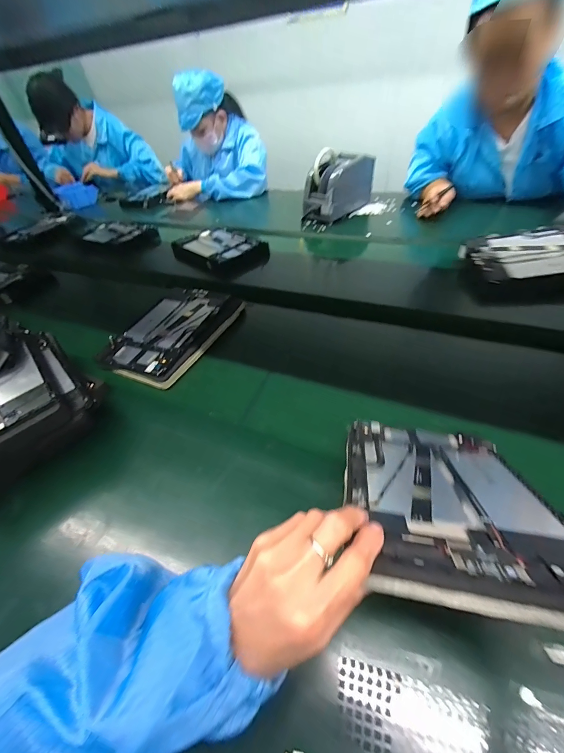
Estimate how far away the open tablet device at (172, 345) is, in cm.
60.2
